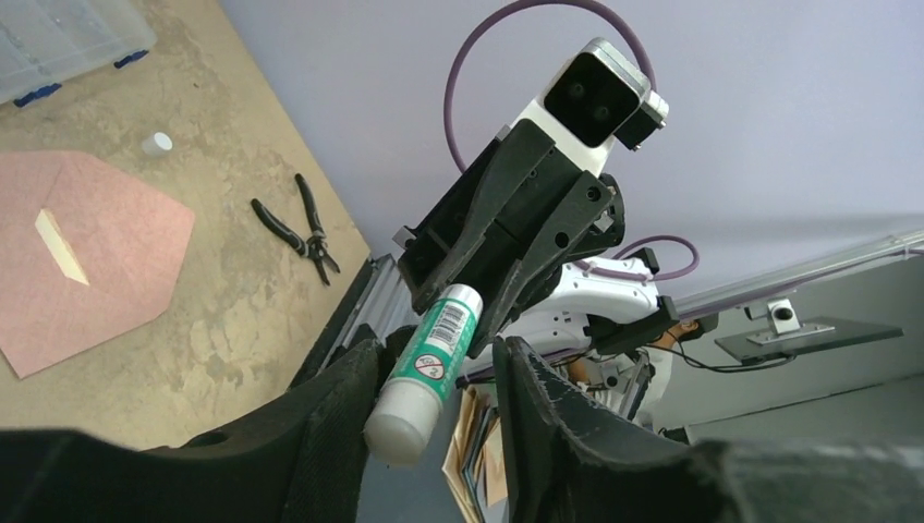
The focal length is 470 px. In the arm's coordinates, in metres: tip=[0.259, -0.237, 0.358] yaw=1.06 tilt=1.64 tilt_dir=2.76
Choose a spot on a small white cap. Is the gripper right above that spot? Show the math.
Small white cap: pixel (405, 414)
Spot straight below the gripper: (444, 342)
Error right in the picture ≈ -0.010 m
Error up in the picture ≈ -0.031 m
Picture right, in the arm's axes = (cos(yaw), sin(yaw)) = (cos(1.06), sin(1.06)) = (0.489, 0.872)
Picture up, in the arm's axes = (-sin(yaw), cos(yaw)) = (-0.872, 0.489)
Move = error right · picture right + error up · picture up = -0.010 · (0.489, 0.872) + (-0.031) · (-0.872, 0.489) = (0.022, -0.024) m
Goal = tip + move = (0.259, -0.237) + (0.022, -0.024) = (0.281, -0.261) m
Distance to move = √(0.022² + (-0.024)²) = 0.033 m
Lined up (within 0.02 m)? 0.033 ≥ 0.02, so no
